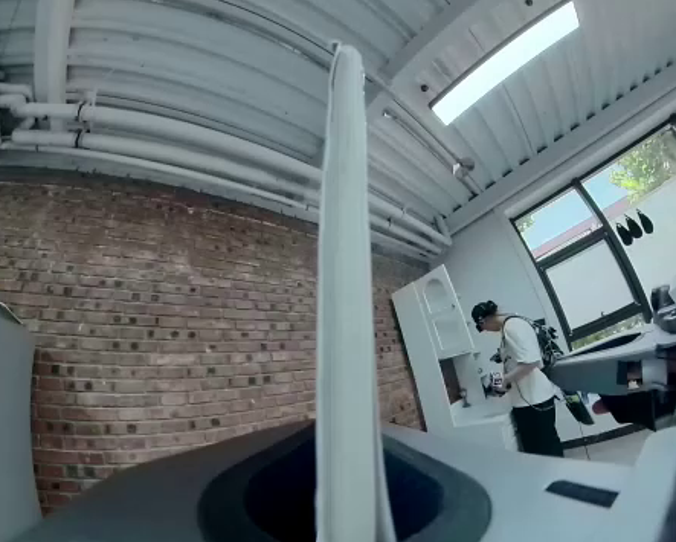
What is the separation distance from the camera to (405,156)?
1939 millimetres

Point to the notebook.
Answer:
[348, 312]

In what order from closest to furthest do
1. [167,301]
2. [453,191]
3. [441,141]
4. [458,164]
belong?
[167,301], [458,164], [441,141], [453,191]

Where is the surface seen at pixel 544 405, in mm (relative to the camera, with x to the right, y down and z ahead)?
(1296, 792, 978)

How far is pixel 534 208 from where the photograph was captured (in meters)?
2.171

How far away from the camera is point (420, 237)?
7.892 feet

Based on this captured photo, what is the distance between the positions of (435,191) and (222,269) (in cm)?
223.9

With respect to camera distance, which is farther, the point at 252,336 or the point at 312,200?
the point at 312,200

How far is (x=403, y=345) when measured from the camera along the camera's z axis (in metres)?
1.841

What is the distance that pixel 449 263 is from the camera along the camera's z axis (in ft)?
8.898

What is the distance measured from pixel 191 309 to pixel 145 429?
59.3cm

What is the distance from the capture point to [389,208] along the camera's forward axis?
6.303 ft

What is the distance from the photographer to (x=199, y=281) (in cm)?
112.7

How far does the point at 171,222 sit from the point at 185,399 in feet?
3.197

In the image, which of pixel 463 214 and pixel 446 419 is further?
pixel 463 214

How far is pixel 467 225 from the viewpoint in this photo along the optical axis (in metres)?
2.613

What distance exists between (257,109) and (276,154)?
1.454 feet

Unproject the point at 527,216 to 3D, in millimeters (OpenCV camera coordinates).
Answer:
(2202, -719, 2254)
